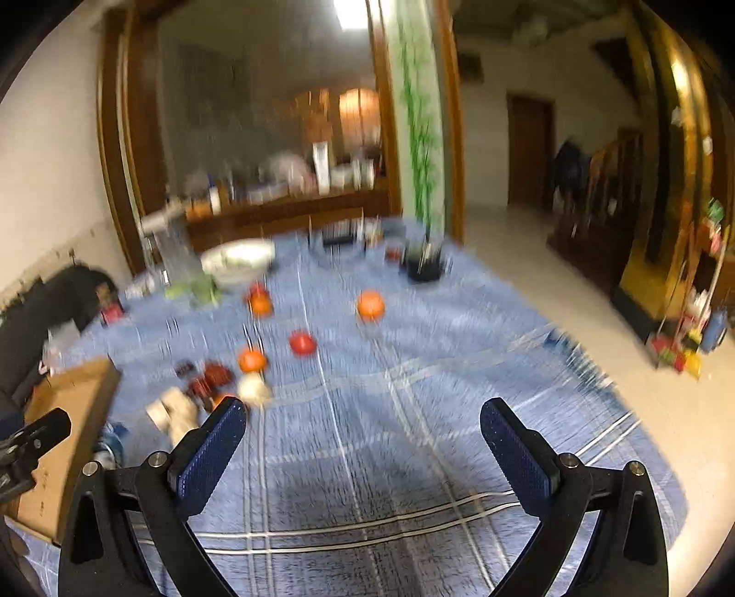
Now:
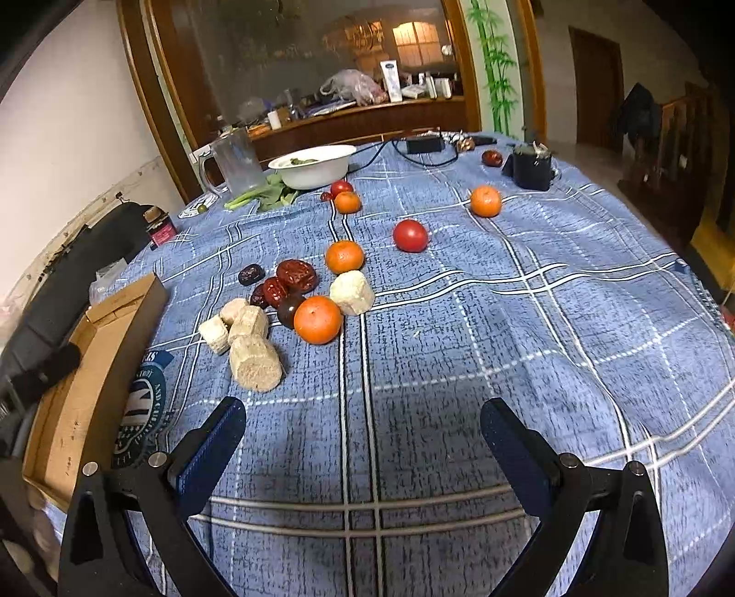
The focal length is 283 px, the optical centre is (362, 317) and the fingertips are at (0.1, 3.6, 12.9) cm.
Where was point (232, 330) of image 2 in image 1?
[171, 415]
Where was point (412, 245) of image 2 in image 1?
[303, 351]
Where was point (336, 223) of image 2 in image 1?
[249, 328]
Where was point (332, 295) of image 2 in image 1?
[241, 393]
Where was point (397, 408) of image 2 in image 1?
[280, 473]
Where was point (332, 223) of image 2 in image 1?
[246, 328]
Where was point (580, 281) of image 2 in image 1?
[435, 375]
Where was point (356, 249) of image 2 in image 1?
[260, 356]
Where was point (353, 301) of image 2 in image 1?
[255, 398]
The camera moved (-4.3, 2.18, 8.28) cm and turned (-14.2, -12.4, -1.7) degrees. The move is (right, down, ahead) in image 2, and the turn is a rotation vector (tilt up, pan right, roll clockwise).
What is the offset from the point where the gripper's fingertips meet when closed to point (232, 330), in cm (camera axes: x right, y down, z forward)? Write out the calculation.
Match in image 1: (171, 415)
Lens distortion: too large to triangulate
Estimated depth ≈ 20.1 cm
Right of the camera ≈ -10.1 cm
Down from the camera ≈ 1.0 cm
Offset = (right, down, depth) - fingertips = (-10.1, 1.0, 20.1) - (0.1, 3.6, 12.9) = (-10.2, -2.6, 7.2) cm
Between the fingers? no
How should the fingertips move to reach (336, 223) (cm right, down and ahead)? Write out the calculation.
Match in image 1: (249, 328)
Lens distortion: too large to triangulate
Estimated depth ≈ 31.3 cm
Right of the camera ≈ -3.1 cm
Down from the camera ≈ -10.8 cm
Offset = (right, down, depth) - fingertips = (-3.1, -10.8, 31.3) - (0.1, 3.6, 12.9) = (-3.2, -14.4, 18.4) cm
Between the fingers? no
